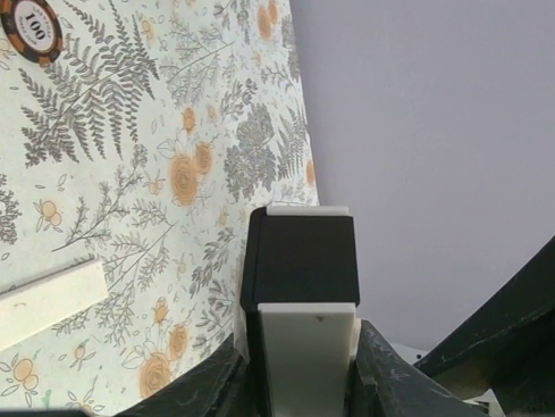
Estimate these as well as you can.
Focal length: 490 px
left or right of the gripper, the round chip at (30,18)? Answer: left
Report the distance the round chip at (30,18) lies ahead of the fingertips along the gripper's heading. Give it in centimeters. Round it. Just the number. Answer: 20
